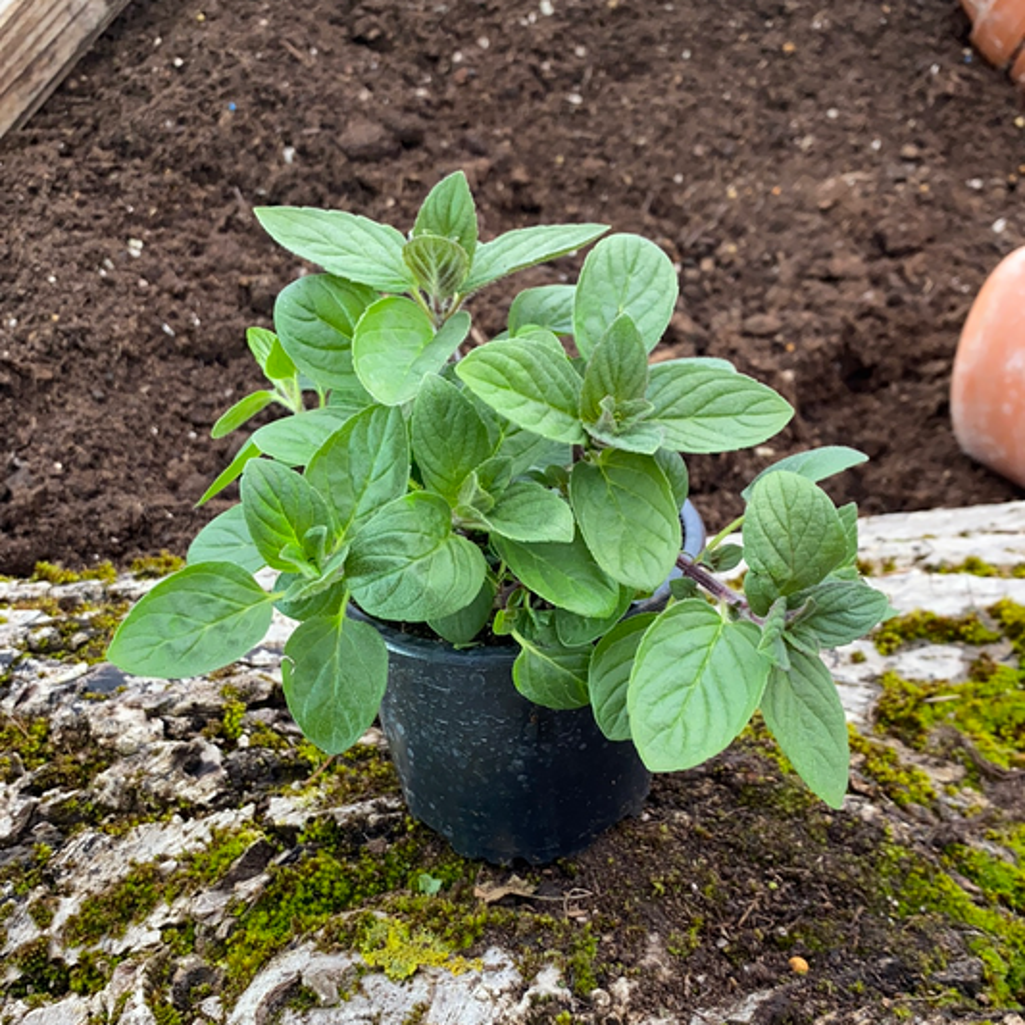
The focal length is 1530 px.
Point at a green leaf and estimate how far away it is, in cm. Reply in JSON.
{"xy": [693, 685], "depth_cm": 40.5}
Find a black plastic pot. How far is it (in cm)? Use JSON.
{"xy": [502, 750], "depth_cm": 48.9}
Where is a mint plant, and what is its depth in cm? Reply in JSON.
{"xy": [514, 502], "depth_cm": 42.0}
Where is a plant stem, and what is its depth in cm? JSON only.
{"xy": [716, 587], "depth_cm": 44.0}
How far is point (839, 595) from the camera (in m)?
0.42
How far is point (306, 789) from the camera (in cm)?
54.8
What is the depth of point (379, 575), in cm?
40.5
